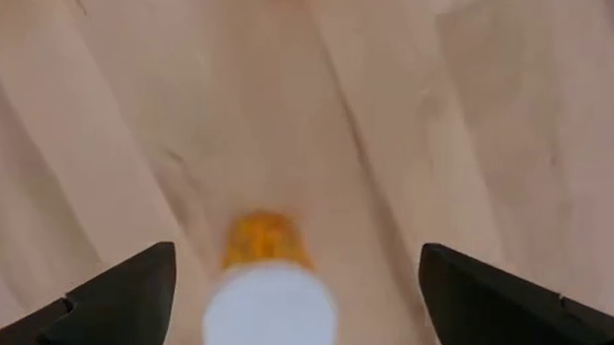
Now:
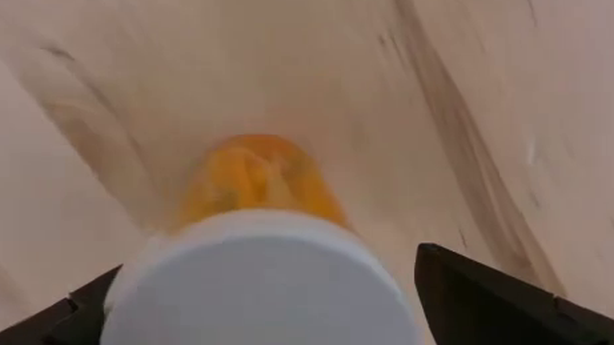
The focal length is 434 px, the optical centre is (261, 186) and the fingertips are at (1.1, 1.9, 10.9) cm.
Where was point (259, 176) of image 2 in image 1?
[270, 240]
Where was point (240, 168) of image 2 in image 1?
[261, 233]
